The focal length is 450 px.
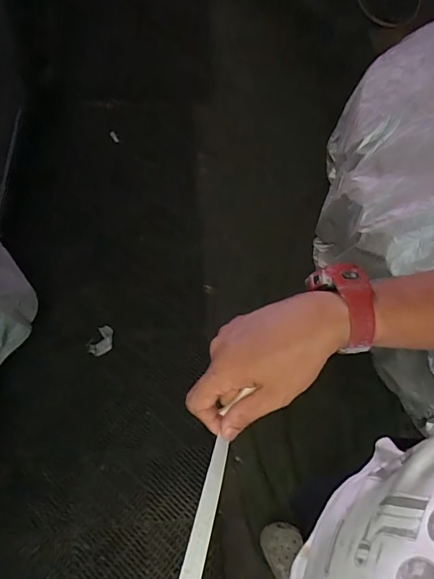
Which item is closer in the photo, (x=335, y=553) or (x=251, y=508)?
(x=335, y=553)

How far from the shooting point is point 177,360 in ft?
5.197

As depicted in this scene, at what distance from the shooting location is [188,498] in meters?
1.337

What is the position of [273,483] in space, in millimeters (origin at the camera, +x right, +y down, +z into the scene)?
(176, 597, 1392)

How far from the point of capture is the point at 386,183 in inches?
50.71

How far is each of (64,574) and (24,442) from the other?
0.373m

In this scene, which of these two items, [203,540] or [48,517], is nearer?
[203,540]

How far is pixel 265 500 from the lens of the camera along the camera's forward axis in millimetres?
1378

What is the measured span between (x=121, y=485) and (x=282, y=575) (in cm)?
50.8

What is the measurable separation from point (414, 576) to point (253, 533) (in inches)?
46.60

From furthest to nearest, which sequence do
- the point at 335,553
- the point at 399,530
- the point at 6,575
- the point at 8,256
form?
the point at 8,256, the point at 6,575, the point at 335,553, the point at 399,530

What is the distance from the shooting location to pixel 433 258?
1.186 m

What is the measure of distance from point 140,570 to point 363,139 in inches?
56.48

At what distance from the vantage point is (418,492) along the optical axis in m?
0.327

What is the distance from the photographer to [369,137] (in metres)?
1.427

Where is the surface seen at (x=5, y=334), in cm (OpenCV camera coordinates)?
(-62.3, 13.3, 133.2)

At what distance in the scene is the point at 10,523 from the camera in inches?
49.99

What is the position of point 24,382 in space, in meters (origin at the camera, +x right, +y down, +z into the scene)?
(-0.597, 0.290, 1.405)

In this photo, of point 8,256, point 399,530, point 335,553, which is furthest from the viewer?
point 8,256

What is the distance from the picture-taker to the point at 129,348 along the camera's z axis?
5.120 feet

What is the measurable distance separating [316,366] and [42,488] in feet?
4.000

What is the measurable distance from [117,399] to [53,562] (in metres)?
0.467

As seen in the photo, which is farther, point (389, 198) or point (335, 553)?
point (389, 198)
